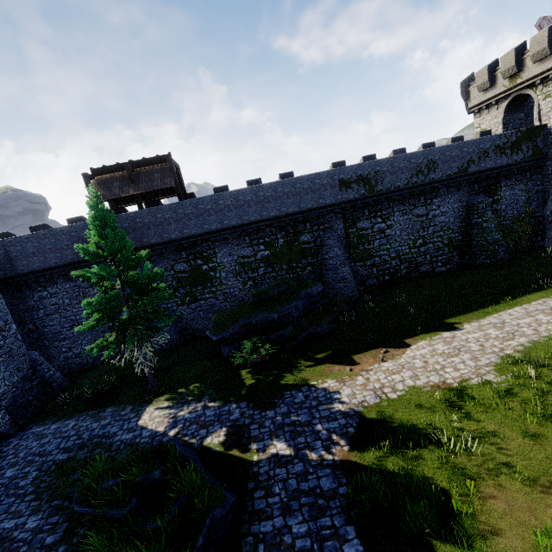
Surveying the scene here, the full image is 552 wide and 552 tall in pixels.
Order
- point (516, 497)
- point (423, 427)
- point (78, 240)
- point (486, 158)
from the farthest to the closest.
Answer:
point (486, 158) > point (78, 240) > point (423, 427) > point (516, 497)

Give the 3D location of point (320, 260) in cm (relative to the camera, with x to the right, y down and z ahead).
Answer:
(368, -132, 2284)

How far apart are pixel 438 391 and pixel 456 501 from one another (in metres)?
4.37

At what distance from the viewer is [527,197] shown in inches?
960

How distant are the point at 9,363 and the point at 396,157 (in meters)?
28.9

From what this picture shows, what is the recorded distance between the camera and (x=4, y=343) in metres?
15.5

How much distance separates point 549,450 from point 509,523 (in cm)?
253

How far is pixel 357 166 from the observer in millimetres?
21359

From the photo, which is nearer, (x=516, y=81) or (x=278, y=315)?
(x=278, y=315)

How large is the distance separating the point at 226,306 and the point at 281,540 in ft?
55.3

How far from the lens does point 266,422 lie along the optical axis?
10.8 meters

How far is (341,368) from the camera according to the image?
13570 mm

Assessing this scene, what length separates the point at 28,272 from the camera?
64.1ft

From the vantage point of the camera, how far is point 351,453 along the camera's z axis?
8.78m

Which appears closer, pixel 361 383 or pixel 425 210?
pixel 361 383

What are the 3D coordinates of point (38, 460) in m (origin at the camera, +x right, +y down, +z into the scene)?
(-10.10, 7.82, 11.73)

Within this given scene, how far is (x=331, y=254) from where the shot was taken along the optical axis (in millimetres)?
21953

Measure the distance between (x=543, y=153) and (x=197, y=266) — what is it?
99.7 feet

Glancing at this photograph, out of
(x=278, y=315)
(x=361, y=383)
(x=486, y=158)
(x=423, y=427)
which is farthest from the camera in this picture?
(x=486, y=158)

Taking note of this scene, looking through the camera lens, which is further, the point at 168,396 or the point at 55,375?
the point at 55,375

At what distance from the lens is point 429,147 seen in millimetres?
26188

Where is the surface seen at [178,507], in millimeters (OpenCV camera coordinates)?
(-2476, 5909, 7043)

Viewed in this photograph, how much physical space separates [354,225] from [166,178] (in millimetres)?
15079
